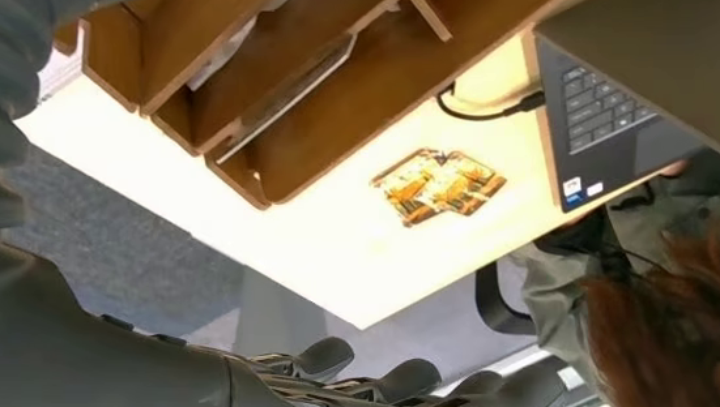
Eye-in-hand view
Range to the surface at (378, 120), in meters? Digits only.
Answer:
0.214
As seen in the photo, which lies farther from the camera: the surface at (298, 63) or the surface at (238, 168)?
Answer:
surface at (238, 168)
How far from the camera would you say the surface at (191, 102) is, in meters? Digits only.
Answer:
0.237
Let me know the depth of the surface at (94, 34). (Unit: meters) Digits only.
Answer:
0.218
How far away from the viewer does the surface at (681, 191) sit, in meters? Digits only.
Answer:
0.743
